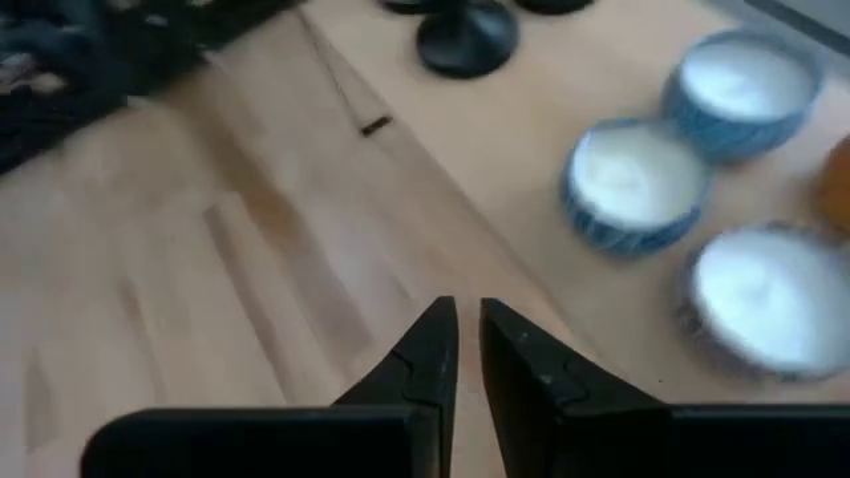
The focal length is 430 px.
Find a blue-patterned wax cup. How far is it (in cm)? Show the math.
Position in the image: (731, 140)
Opposite edges: (686, 53), (796, 132)
Apparent span = sqrt((796 - 686)^2 + (132 - 53)^2) = 135 px
Physical span: about 6.1 cm
Depth = focal length * physical span / apparent span = 430 * 6.1 / 135 = 19.4 cm
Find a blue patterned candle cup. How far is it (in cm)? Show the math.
Position in the image: (745, 84)
Opposite edges: (693, 141), (791, 43)
Apparent span = sqrt((791 - 693)^2 + (141 - 43)^2) = 139 px
Physical span: about 6.3 cm
Depth = focal length * physical span / apparent span = 430 * 6.3 / 139 = 19.5 cm
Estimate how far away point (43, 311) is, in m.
0.421
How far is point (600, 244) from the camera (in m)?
0.195
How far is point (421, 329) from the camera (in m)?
0.084
